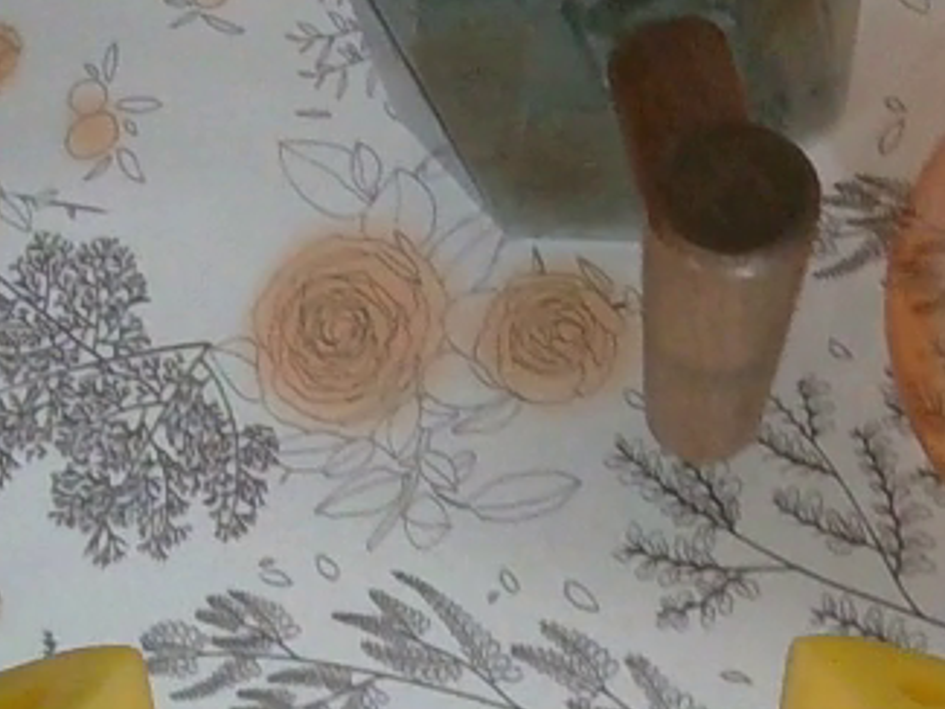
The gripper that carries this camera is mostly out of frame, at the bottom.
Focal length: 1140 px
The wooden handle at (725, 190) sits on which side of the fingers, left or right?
Going by the photo, right.
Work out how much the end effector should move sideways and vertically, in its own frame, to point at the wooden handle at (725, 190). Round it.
Move 3 cm right and 3 cm up.
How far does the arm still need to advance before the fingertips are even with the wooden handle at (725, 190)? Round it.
5 cm more.
